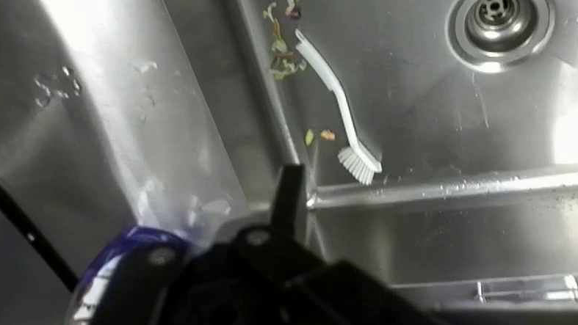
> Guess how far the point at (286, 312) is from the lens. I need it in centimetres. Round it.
Around 10 centimetres.
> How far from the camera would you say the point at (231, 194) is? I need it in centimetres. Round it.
About 63 centimetres from the camera.
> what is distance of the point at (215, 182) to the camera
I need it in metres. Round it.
Looks like 0.62 metres.
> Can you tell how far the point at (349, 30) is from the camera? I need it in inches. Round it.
Roughly 25 inches.
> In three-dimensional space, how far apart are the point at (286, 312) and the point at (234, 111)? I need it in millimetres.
Just about 579 millimetres.
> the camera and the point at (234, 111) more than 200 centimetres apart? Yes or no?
No
